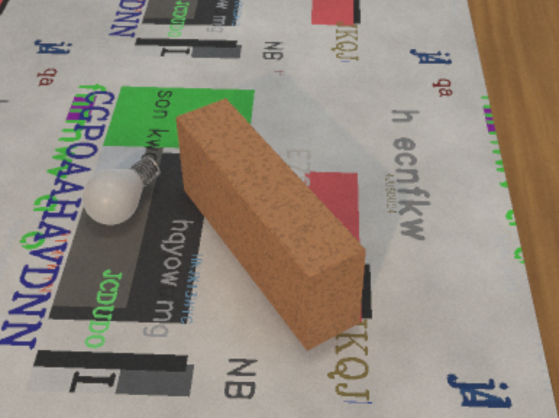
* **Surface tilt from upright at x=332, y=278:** 0 degrees
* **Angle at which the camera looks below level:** 46 degrees
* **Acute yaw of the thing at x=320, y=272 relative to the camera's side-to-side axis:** 58 degrees
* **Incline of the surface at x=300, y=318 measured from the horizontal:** 90 degrees
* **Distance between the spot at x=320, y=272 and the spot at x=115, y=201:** 5 inches
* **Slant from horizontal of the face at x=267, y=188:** 0 degrees
